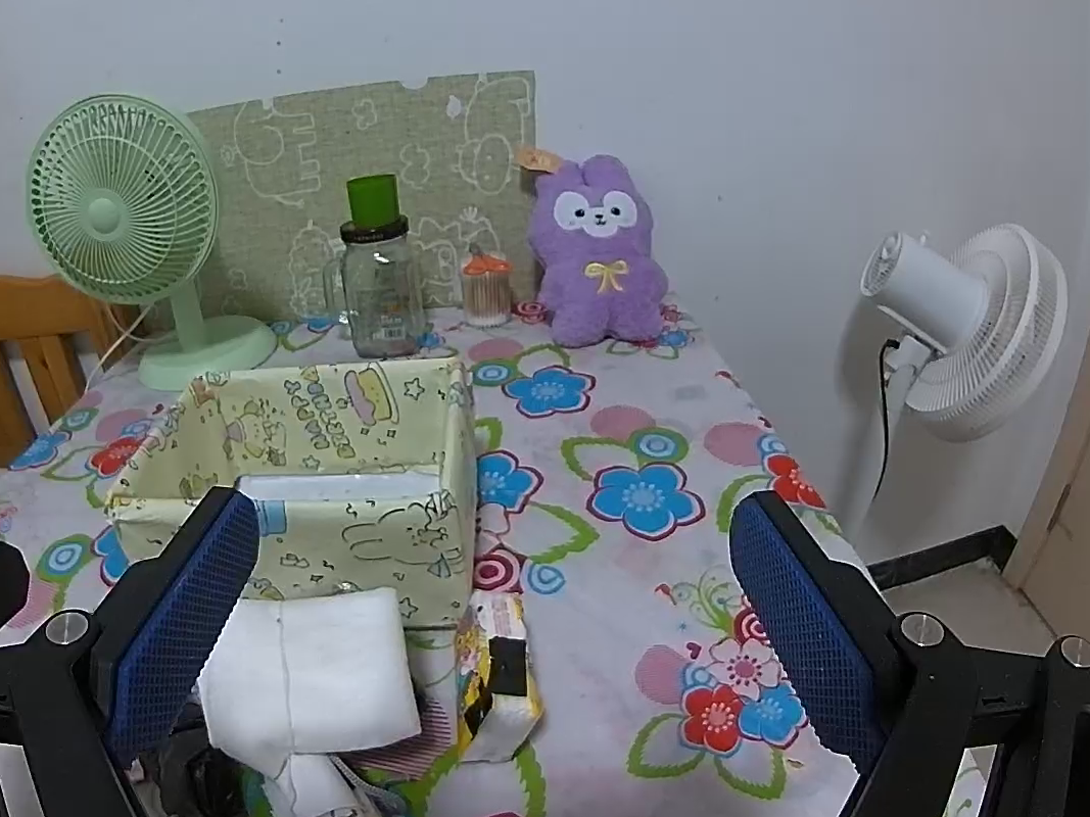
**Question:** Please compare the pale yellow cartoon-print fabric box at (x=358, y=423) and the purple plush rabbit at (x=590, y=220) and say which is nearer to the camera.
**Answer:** pale yellow cartoon-print fabric box

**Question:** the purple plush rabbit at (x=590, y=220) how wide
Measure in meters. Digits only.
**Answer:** 0.120

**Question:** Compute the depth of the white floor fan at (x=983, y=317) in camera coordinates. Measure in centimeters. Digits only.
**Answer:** 58.7

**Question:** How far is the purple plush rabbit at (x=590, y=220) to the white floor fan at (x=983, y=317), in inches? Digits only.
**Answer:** 19.6

